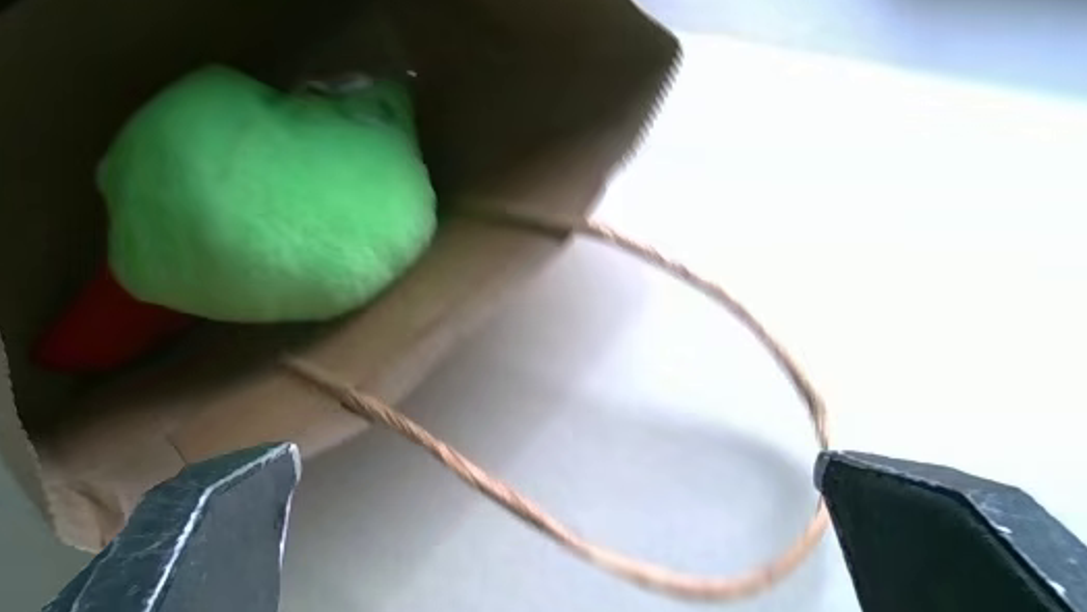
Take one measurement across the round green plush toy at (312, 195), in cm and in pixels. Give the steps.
Real span ~ 8.5 cm
Edge pixels: (100, 195), (434, 195)
Apparent span = 434 - 100 = 334 px
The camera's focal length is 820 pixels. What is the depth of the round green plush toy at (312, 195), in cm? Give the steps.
Distance = focal length * real span / apparent span = 820 * 8.5 / 334 = 20.9 cm
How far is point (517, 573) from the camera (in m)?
0.185
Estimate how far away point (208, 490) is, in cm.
7.7
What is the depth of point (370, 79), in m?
0.229
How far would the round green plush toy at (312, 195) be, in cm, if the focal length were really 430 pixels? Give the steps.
Distance = focal length * real span / apparent span = 430 * 8.5 / 334 = 10.9 cm
